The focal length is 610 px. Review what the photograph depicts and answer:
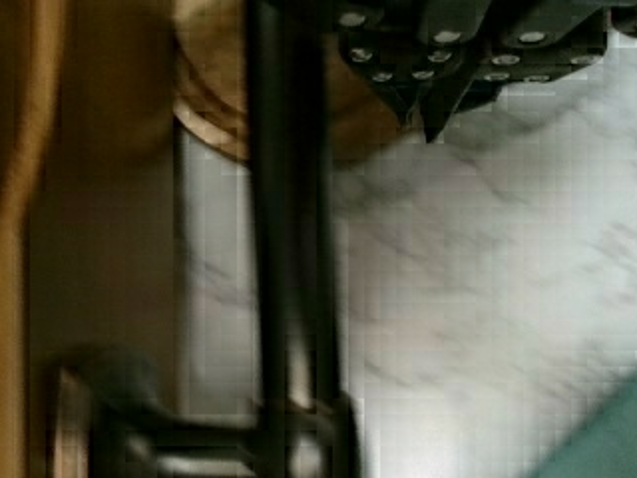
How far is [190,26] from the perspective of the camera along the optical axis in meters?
0.23

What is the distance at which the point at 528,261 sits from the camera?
220 millimetres

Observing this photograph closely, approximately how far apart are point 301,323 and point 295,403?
1.8 cm

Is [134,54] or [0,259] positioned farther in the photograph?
[134,54]

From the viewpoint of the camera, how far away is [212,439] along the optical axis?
0.14 metres

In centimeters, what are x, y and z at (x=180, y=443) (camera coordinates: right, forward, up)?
(-3.1, 13.8, -4.6)

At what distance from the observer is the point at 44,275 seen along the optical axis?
5.18 inches

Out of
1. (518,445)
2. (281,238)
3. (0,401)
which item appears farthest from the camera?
(518,445)

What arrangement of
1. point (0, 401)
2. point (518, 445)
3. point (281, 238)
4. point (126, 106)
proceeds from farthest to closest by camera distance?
point (518, 445)
point (126, 106)
point (281, 238)
point (0, 401)

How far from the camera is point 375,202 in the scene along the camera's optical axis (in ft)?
0.75

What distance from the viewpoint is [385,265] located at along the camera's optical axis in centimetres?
22.6

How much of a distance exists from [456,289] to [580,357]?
4.7 cm

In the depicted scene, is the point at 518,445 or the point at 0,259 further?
the point at 518,445

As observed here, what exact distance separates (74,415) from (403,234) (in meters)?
0.13

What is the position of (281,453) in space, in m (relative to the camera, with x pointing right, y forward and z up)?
(-0.008, 0.134, -0.047)

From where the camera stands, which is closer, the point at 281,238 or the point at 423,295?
the point at 281,238

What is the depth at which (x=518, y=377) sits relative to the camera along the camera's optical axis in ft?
0.71

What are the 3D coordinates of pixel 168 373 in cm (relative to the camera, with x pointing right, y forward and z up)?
(-5.1, 20.8, -4.6)

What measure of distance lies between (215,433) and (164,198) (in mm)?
96

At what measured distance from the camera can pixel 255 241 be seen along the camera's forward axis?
0.486ft

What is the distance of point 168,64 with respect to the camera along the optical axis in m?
0.22

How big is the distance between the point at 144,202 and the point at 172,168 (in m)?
0.03

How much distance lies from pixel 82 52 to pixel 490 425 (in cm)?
17.5
